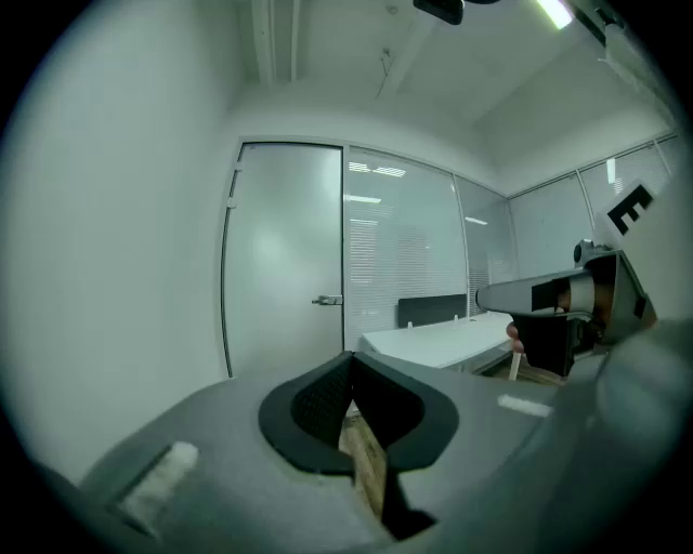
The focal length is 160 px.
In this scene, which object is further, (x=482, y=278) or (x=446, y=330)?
(x=482, y=278)

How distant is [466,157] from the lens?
1.599 m

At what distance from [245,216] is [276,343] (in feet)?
3.018

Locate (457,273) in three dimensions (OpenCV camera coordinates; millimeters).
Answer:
(1033, -13, 1385)

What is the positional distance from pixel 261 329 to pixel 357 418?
3.209 feet

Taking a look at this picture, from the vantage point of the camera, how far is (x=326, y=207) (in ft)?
3.797

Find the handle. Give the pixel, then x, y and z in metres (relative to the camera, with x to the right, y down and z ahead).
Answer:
[326,301], at (-0.151, 0.185, 1.106)

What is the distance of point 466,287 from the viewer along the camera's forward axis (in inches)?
55.06

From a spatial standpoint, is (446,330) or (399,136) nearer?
(446,330)

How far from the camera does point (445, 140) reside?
1538 mm

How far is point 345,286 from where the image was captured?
3.715ft

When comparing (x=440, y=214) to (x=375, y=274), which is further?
(x=440, y=214)

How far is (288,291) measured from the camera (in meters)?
1.062

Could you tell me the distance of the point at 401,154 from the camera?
131.8 centimetres

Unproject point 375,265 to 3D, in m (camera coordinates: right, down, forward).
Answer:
(0.199, -0.067, 1.207)

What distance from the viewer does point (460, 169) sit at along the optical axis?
1.536 m

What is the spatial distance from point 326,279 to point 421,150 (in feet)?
5.483

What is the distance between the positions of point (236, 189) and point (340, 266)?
989mm
